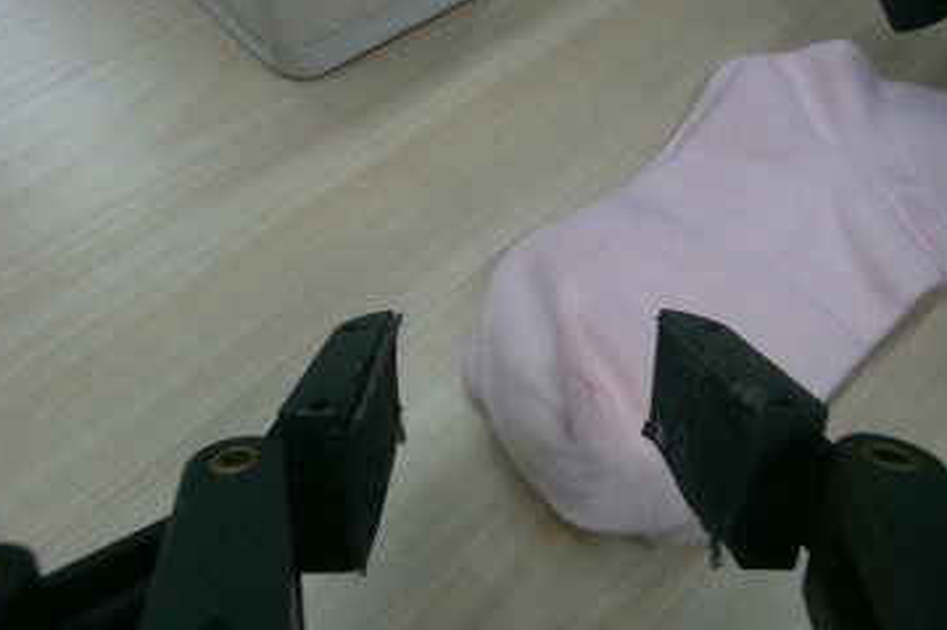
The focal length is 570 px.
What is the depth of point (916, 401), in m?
0.151
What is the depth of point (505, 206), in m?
0.179
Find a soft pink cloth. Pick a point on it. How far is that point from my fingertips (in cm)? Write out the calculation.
Where the fingertips would meet: at (531, 352), depth: about 11.4 cm
Soft pink cloth: at (821, 201), depth: about 18.3 cm
Ahead = object depth - fingertip depth = 18.3 - 11.4 = 6.9 cm
Right of the fingertips: about 9.9 cm
Down from the fingertips: about -4.4 cm
Distance = sqrt(ahead^2 + right^2 + down^2) = sqrt(6.9^2 + 9.9^2 + (-4.4)^2) = 12.8 cm
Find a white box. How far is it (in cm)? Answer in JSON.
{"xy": [307, 32], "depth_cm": 18.9}
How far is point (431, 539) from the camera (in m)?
0.133
